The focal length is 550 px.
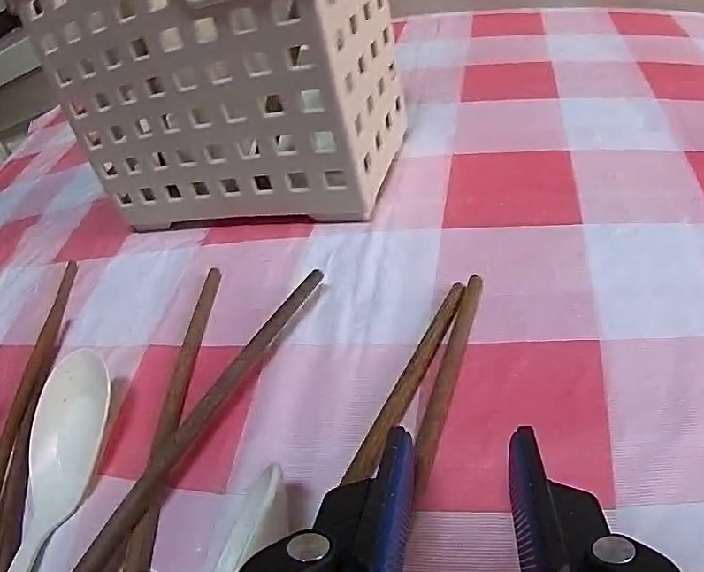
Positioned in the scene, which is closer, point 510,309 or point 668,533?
point 668,533

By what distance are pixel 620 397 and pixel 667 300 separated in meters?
0.04

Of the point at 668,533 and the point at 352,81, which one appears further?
the point at 352,81

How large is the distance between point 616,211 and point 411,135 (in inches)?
4.65

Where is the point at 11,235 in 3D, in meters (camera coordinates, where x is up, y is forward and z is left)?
(0.038, 0.338, 0.248)

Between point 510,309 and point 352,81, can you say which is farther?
point 352,81

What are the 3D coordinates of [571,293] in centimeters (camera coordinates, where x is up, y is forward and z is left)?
(-0.2, 17.6, -7.5)

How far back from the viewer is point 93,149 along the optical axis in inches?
9.48

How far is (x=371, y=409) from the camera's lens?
0.16 m

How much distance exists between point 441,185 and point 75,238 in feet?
0.71

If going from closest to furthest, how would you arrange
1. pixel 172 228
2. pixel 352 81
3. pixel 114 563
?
pixel 114 563
pixel 352 81
pixel 172 228

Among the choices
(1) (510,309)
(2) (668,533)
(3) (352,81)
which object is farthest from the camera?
(3) (352,81)

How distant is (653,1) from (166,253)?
422 millimetres

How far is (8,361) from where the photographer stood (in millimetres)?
235

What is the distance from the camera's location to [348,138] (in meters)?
0.20

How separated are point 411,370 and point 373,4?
5.95 inches

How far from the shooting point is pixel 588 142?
240 millimetres

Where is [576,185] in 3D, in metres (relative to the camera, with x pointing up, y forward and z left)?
(0.044, 0.217, -0.094)

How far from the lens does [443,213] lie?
0.734 feet

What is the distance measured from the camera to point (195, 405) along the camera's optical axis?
17.9 centimetres

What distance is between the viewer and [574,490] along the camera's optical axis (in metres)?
0.09

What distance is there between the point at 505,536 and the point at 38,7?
0.27 m

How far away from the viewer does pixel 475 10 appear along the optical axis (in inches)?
16.56
